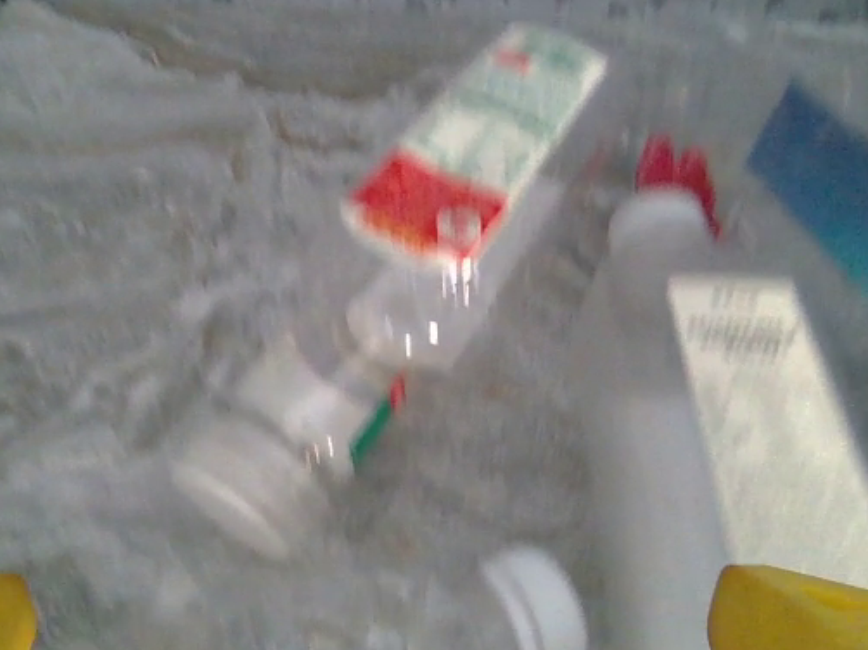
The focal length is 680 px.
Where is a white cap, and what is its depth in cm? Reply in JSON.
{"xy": [529, 618], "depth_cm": 15.9}
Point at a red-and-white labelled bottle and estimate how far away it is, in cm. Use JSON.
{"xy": [471, 146], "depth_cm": 21.0}
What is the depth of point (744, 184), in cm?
28.4
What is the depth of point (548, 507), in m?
0.205
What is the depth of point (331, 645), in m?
0.184
